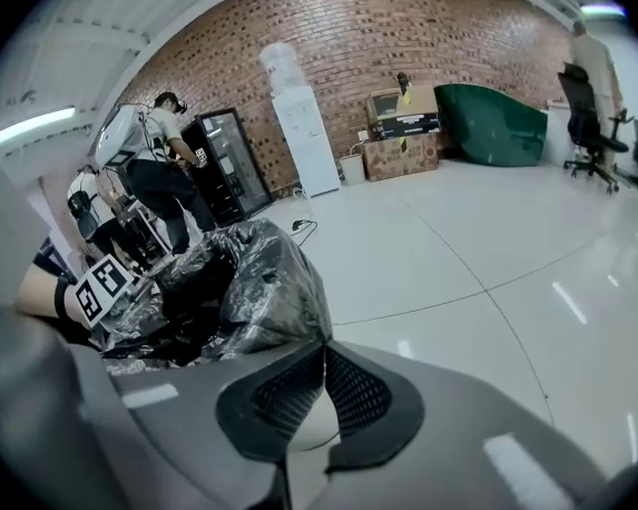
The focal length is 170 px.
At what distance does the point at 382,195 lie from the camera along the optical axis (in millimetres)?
985

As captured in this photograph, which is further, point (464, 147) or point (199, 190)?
point (199, 190)

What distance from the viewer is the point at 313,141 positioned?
1148mm

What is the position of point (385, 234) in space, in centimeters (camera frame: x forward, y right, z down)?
(63.7, 26.5, -8.3)

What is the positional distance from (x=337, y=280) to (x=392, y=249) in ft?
0.717

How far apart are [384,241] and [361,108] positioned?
1489 mm

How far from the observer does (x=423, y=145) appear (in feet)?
3.517

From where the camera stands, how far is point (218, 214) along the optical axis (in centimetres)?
157.9

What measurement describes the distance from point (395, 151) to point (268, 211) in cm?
121.6

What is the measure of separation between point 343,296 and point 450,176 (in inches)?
48.02

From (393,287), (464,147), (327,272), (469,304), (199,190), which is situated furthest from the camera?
(199,190)

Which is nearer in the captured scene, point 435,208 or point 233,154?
point 435,208

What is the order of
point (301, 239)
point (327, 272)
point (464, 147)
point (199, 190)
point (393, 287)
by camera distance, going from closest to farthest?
point (393, 287)
point (327, 272)
point (301, 239)
point (464, 147)
point (199, 190)

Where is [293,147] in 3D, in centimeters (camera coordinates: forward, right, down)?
(117.7, -20.2, -83.2)

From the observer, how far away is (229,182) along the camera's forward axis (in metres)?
1.392

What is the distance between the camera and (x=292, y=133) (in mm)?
1115

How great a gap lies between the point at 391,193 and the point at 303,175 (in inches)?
28.11

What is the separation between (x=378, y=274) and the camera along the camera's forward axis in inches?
19.05

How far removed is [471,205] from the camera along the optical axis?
60.8 cm

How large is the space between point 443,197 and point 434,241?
428 millimetres

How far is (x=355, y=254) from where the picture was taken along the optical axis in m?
0.597

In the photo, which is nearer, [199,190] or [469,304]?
[469,304]

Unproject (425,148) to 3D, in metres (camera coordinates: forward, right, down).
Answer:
(1.084, 0.849, -0.864)
